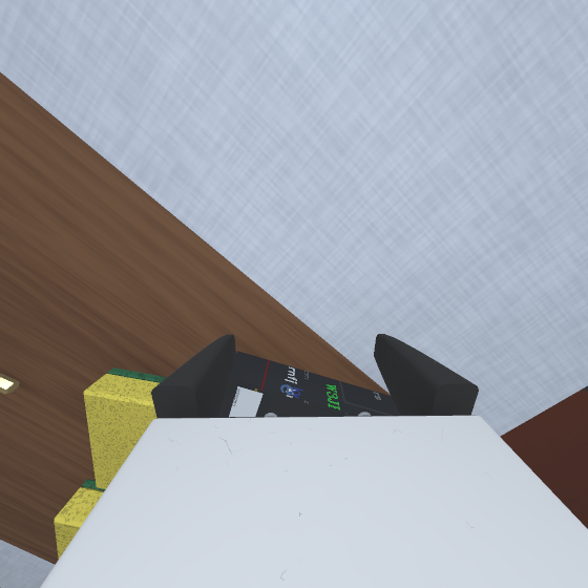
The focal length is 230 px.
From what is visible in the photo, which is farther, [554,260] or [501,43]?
[554,260]

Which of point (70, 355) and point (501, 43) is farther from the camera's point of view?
point (70, 355)

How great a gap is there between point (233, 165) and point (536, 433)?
1.760m

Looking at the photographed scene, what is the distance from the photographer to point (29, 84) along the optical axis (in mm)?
122

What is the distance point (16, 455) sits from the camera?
0.213 m

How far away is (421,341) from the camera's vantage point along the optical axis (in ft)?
0.524

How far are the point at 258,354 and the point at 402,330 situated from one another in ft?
0.336

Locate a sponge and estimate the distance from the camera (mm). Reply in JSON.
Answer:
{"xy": [118, 418], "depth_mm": 158}

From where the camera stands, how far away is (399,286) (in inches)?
5.83

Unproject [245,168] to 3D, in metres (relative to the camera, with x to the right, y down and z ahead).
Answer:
(-0.028, -0.071, 0.130)

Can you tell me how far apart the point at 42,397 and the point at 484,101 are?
14.24 inches

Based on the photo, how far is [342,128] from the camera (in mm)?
122

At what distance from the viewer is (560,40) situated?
10.8cm

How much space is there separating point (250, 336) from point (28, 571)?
434 millimetres

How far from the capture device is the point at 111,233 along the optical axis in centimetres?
14.5

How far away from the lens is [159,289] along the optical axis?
15.5cm

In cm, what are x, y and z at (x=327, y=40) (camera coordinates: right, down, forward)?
(1.6, -12.3, 11.1)

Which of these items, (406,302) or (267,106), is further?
(406,302)
